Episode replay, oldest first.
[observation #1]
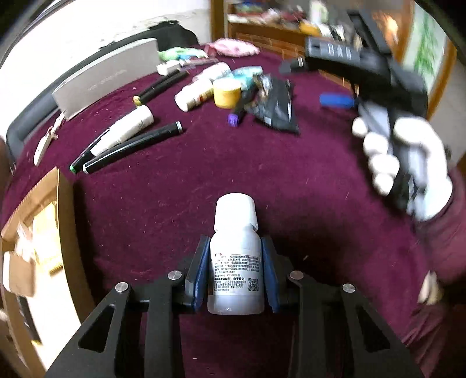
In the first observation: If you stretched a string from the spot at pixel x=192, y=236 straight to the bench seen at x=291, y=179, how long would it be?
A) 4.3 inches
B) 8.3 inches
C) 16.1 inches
A
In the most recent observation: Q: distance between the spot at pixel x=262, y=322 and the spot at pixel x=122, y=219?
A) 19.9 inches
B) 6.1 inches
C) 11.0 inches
B
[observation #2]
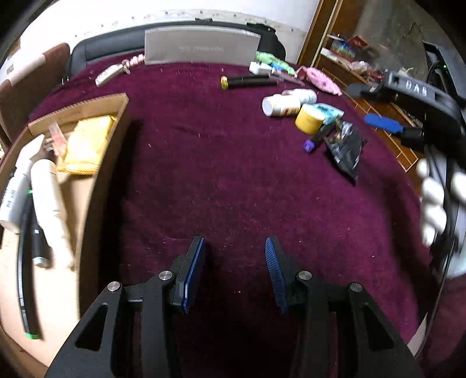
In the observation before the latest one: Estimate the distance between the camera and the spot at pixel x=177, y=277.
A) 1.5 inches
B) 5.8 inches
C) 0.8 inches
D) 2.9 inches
D
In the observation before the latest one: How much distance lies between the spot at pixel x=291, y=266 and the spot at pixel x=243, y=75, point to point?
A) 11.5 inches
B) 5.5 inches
A
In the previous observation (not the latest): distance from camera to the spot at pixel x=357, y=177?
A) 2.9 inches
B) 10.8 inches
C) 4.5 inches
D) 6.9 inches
D
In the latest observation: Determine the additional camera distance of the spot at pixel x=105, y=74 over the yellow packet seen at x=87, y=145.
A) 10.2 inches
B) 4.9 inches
B
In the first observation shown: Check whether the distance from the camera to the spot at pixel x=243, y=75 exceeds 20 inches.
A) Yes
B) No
B
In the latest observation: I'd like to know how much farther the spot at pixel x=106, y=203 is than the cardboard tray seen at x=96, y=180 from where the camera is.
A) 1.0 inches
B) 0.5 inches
A
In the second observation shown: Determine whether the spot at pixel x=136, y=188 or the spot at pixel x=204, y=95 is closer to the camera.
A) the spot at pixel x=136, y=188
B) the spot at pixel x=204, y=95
A
